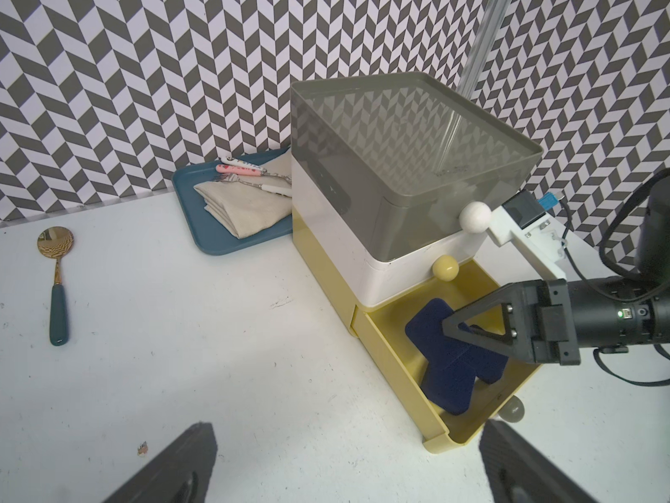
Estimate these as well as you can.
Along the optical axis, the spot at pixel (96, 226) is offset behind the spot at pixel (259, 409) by 13 cm.
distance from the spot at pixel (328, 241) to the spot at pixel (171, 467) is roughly 29 cm
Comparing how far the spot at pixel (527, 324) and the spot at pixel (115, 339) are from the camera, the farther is the spot at pixel (115, 339).
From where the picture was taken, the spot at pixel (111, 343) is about 33 cm away.
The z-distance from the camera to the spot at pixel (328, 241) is 35 cm.
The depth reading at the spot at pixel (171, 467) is 7 cm.
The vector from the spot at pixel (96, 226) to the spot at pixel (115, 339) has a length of 20 cm.
